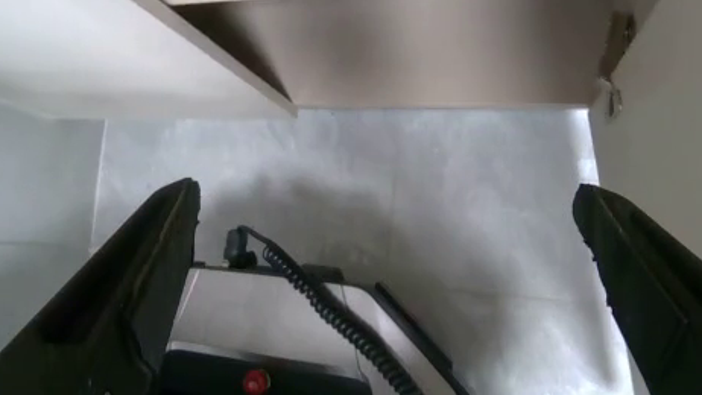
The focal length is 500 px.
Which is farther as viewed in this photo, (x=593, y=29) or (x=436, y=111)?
(x=436, y=111)

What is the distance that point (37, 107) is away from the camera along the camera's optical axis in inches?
30.50

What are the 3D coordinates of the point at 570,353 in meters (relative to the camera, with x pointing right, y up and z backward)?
(0.302, -0.214, -0.672)

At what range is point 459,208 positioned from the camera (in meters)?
0.739

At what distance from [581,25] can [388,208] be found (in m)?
0.360

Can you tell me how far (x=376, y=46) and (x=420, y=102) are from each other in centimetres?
9.9

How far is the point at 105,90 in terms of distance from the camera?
2.100ft

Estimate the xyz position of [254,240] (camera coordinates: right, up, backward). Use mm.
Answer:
(-120, -54, -619)

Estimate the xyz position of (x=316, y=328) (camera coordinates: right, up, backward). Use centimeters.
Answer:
(-3.7, -14.1, -52.7)

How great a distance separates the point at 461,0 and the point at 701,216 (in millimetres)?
430

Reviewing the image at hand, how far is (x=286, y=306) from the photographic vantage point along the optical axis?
1.771 feet

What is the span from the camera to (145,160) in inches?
35.59

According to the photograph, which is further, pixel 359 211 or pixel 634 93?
pixel 359 211

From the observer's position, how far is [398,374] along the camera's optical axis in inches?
19.44

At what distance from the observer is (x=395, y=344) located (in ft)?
1.655

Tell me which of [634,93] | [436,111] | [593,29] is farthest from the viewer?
[436,111]

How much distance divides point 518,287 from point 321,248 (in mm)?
305

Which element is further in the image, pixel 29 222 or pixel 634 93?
pixel 29 222

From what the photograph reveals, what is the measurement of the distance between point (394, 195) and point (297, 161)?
0.173m

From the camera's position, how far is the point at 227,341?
0.563 m

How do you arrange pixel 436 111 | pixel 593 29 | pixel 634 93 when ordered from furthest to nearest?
pixel 436 111, pixel 593 29, pixel 634 93

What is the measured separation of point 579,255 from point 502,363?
0.187 metres

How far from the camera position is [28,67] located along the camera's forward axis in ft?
1.884
